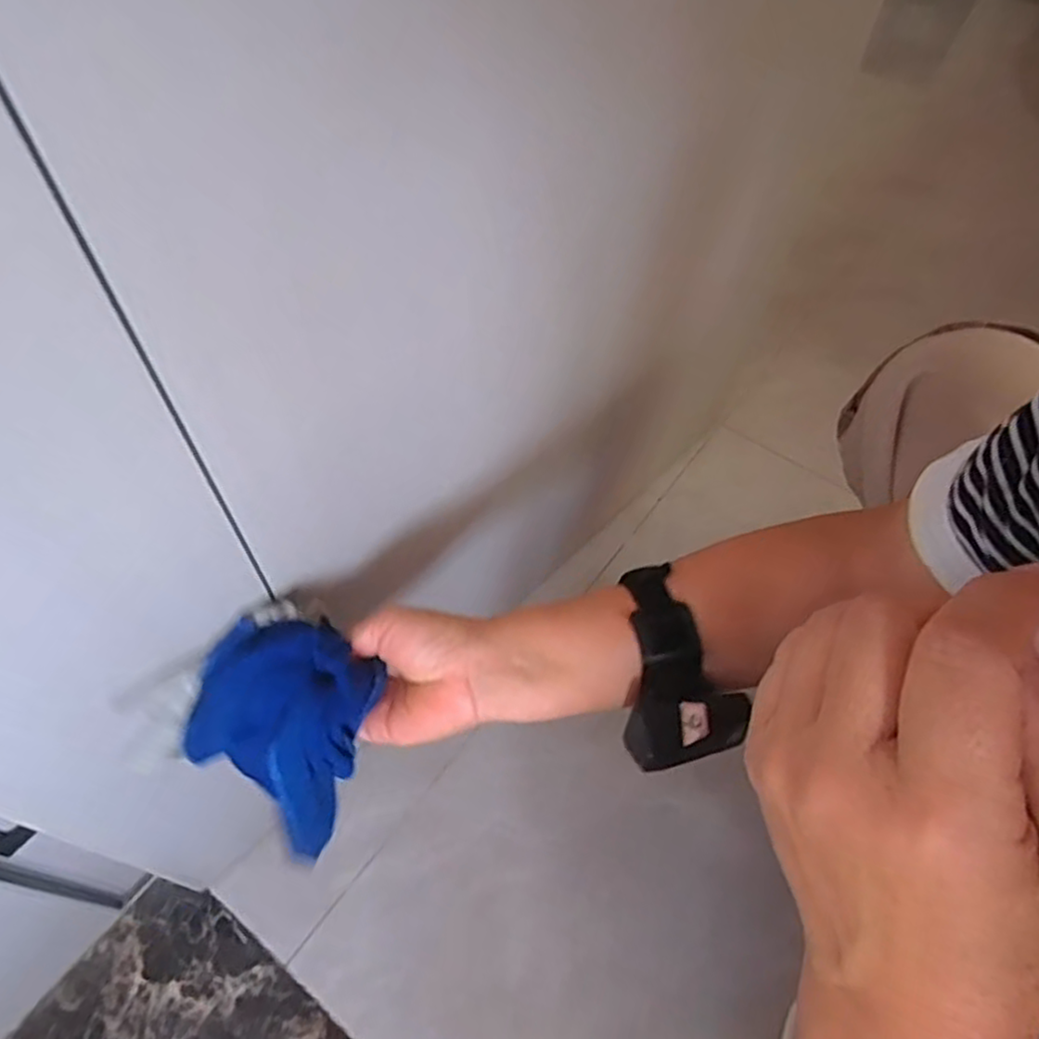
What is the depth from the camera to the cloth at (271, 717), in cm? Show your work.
Edge pixels: (375, 658), (301, 860)
Actual span across the line of sight ≈ 12.8 cm
Span in pixels = √((375 − 301)² + (860 − 658)²) = 215 px
Focal length ≈ 690 px
Distance from the camera = focal length × actual span ÷ span in pixels = 690 × 12.8 ÷ 215 = 41.1 cm
